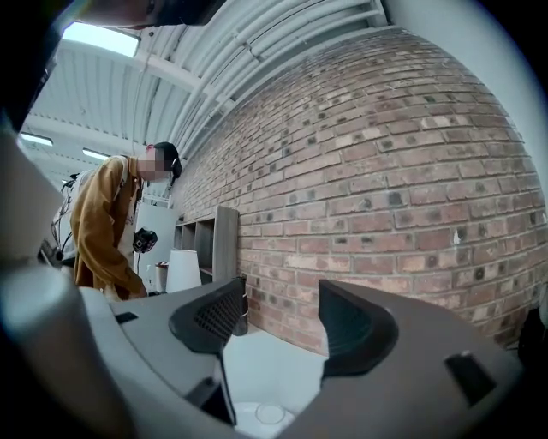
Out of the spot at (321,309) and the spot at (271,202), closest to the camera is the spot at (321,309).
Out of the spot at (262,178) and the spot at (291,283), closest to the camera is the spot at (291,283).
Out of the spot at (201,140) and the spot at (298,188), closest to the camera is the spot at (298,188).
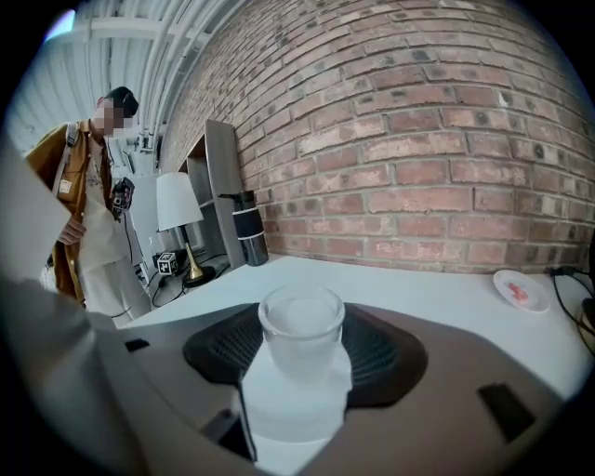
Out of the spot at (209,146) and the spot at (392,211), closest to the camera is the spot at (392,211).
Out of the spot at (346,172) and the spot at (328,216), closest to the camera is the spot at (346,172).
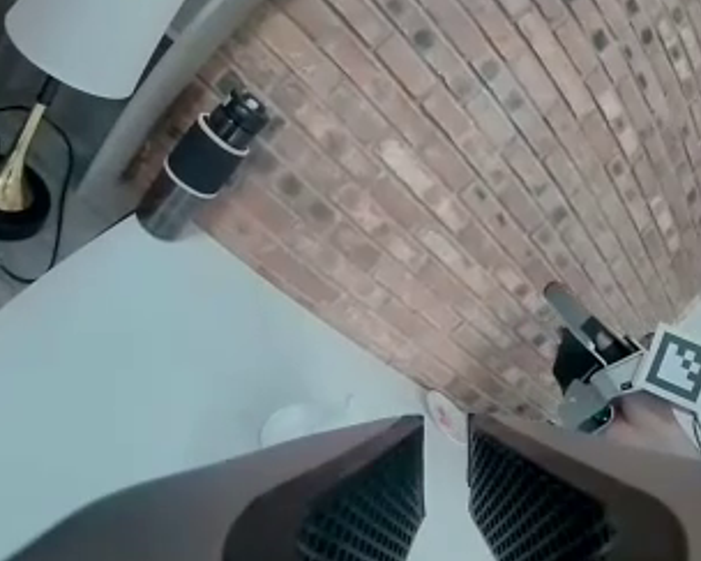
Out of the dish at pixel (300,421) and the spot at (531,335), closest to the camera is the dish at pixel (300,421).
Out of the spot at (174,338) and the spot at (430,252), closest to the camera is the spot at (174,338).
